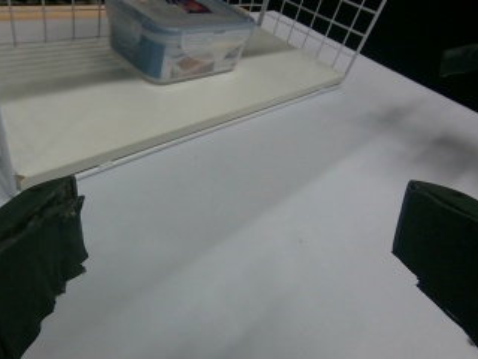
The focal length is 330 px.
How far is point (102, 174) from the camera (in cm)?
21.0
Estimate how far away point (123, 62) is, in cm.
29.8
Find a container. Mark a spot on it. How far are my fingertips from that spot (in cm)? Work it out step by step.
Where the fingertips would meet: pixel (235, 201), depth ≈ 11.4 cm
Container: pixel (179, 39), depth ≈ 25.6 cm
Forward = object depth − fingertip depth = 25.6 − 11.4 = 14.2 cm
Right of the fingertips ≈ -3.2 cm
Down from the fingertips ≈ -11.8 cm
Distance = √(forward² + right² + down²) = √(14.2² + (-3.2)² + (-11.8)²) = 18.7 cm
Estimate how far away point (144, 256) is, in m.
0.17
